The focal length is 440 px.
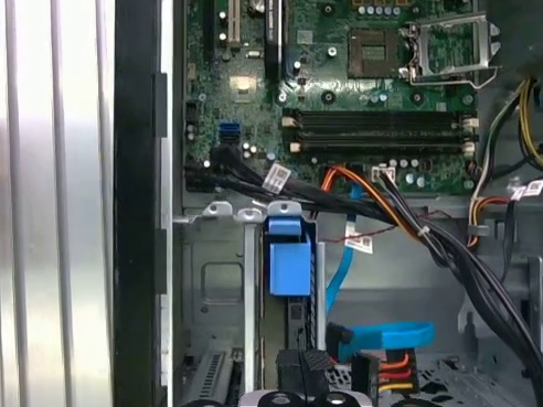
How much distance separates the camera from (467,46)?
36.8cm

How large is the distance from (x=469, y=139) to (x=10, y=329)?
1.381 feet

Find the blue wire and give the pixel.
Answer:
[385, 332]

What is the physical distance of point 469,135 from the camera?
352 mm

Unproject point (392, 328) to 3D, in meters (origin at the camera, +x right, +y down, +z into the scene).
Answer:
(0.058, 0.060, 0.209)

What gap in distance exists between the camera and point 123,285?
0.21 meters

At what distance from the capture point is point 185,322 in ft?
1.23

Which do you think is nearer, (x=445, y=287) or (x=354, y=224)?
(x=354, y=224)

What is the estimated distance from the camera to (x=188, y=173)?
0.34m

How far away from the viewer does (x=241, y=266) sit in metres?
0.38

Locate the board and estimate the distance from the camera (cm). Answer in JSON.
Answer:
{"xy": [363, 65], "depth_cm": 36.7}

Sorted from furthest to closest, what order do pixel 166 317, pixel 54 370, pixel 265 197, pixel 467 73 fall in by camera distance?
pixel 54 370, pixel 467 73, pixel 265 197, pixel 166 317

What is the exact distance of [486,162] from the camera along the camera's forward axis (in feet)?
1.19

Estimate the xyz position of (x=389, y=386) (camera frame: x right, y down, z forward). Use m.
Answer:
(0.060, 0.093, 0.221)

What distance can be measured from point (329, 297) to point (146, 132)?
0.584 feet

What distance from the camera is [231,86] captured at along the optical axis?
36.5cm

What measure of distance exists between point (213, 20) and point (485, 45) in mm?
219

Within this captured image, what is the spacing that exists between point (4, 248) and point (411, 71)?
38.1 cm

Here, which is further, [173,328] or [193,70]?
[193,70]
